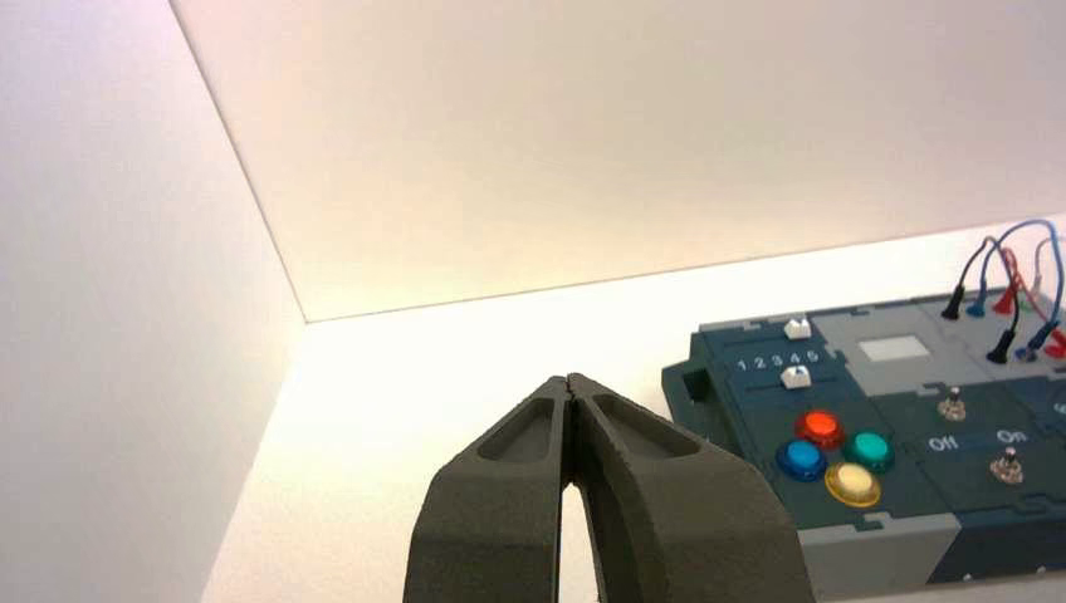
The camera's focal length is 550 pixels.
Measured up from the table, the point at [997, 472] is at 0.087 metres.
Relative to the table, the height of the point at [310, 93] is 0.279 metres.
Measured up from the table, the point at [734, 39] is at 0.273 metres.
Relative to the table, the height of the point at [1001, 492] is 0.086 metres.
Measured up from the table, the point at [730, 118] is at 0.190 metres.
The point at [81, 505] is 0.145 metres above the table.
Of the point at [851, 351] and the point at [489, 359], the point at [851, 351] is higher.
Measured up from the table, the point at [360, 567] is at 0.000 metres.
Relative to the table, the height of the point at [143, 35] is 0.362 metres.
